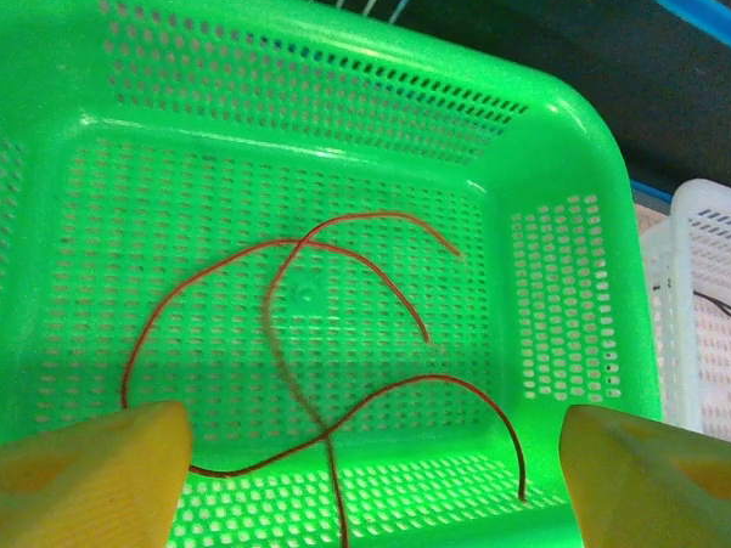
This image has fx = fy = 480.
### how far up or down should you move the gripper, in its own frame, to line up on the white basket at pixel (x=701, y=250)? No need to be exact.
down 11 centimeters

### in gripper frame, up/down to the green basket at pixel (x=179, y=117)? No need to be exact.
up 2 centimeters

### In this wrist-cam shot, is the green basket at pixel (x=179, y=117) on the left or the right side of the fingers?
left

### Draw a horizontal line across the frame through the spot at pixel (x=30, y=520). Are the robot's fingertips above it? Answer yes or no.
yes

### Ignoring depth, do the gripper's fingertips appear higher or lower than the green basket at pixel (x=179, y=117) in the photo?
lower

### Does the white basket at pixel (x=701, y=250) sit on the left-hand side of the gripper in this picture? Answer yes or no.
no

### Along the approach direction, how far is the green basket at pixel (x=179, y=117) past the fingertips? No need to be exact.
22 centimeters

